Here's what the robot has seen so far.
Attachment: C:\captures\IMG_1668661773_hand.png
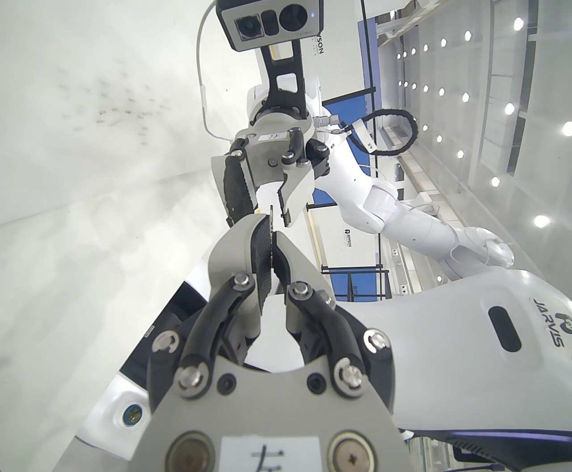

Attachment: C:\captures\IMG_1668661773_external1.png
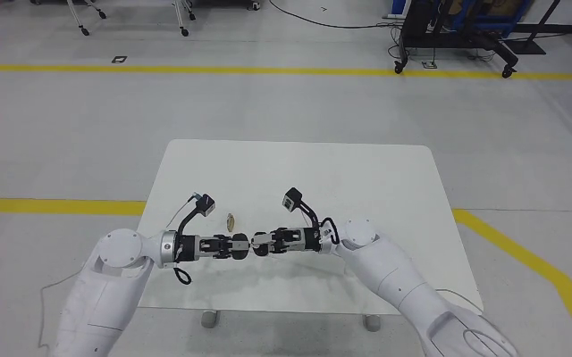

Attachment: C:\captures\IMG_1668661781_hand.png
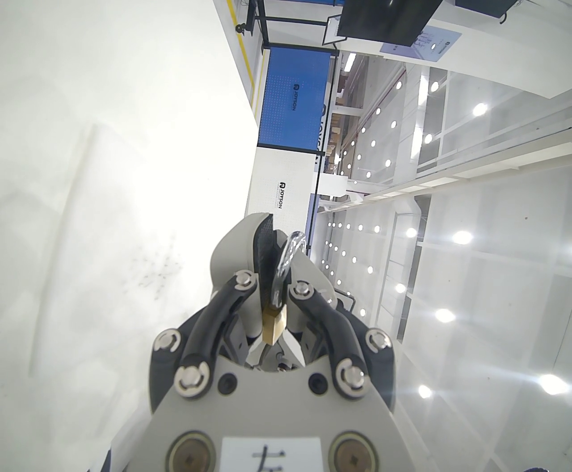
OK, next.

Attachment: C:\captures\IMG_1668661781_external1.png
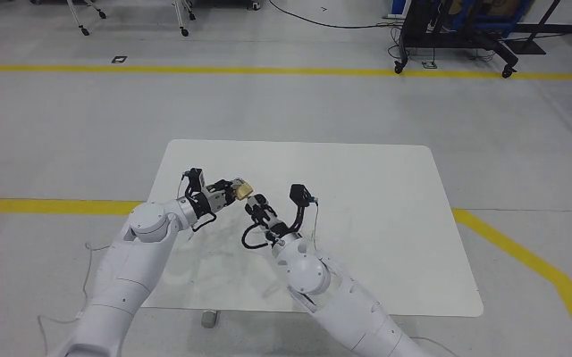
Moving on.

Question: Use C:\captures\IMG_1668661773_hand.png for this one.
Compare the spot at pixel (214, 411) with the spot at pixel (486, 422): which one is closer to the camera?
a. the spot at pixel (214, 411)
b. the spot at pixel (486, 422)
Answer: a

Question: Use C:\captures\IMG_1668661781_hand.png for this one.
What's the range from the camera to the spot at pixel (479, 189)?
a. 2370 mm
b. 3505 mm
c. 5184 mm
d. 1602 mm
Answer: b

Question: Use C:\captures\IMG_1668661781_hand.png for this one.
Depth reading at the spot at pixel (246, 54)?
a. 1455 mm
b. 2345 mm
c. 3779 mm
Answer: b

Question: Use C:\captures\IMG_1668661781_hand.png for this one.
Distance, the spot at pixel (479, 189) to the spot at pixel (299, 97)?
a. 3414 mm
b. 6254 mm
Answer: a

